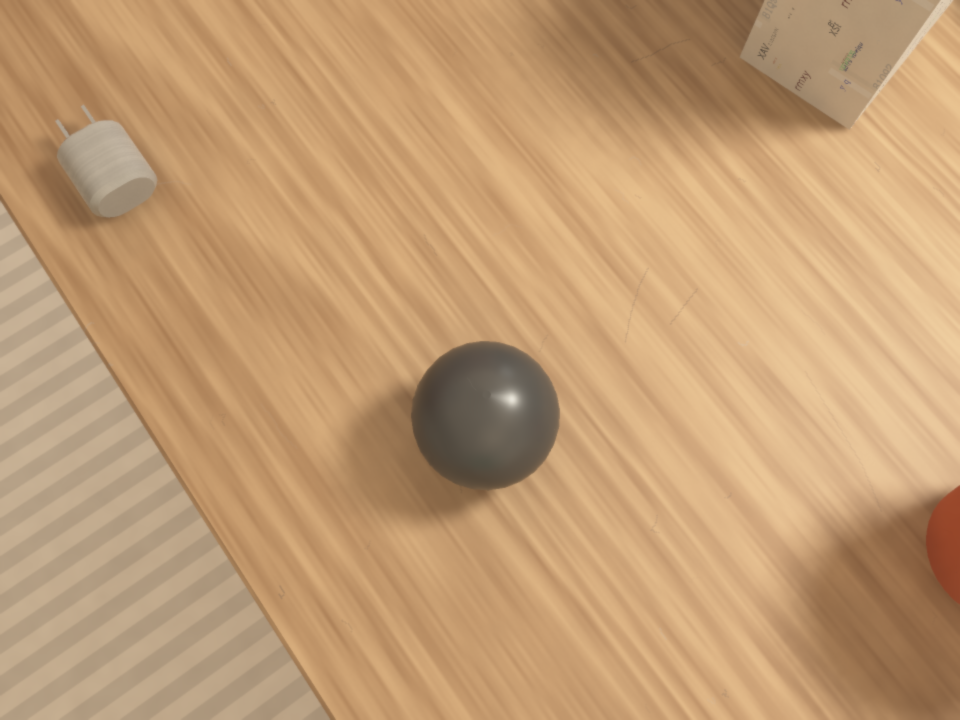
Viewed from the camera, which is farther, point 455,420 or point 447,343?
point 447,343

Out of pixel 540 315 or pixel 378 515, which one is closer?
pixel 378 515

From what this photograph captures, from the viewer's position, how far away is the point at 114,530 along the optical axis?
1.241m

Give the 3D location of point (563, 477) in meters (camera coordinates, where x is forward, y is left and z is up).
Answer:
(0.378, -0.034, -0.048)

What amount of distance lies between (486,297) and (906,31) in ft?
0.647

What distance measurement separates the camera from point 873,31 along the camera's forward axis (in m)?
0.377

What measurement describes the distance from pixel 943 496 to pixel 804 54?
0.198m

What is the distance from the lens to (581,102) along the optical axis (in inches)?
17.04

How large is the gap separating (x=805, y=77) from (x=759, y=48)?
25 millimetres

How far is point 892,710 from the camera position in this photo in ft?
1.152

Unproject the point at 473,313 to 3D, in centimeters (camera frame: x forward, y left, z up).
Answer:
(40.0, 0.3, 2.0)

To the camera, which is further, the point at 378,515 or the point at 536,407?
the point at 378,515

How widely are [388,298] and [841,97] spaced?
221 mm

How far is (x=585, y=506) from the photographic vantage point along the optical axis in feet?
1.228

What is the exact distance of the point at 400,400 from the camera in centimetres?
38.7

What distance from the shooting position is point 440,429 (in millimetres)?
333

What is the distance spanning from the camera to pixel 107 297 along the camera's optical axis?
0.400m
